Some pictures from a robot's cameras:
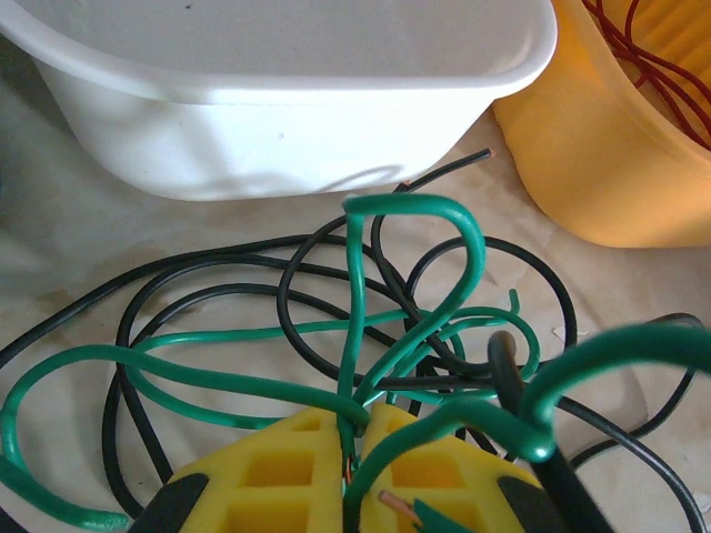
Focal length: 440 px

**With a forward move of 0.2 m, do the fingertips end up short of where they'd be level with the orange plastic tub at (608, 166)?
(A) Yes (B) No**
(B)

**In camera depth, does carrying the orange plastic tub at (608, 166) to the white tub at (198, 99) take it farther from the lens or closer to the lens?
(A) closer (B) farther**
(A)

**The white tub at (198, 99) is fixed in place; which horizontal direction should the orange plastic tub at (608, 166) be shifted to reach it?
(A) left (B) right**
(A)

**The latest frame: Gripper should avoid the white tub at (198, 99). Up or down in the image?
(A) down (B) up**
(A)

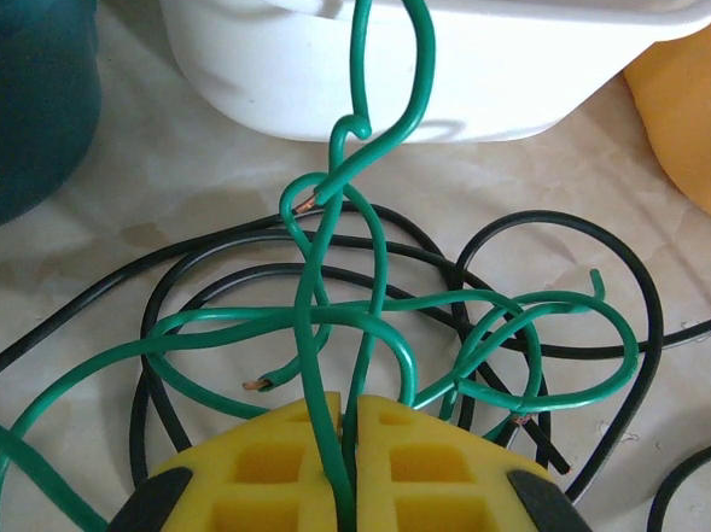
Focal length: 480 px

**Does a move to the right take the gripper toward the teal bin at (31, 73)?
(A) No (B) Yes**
(A)

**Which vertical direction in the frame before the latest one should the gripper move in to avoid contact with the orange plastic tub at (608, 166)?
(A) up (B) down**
(B)

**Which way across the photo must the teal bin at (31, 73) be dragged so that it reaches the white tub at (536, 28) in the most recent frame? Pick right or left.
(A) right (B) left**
(A)

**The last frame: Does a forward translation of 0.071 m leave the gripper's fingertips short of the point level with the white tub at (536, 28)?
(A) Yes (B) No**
(B)

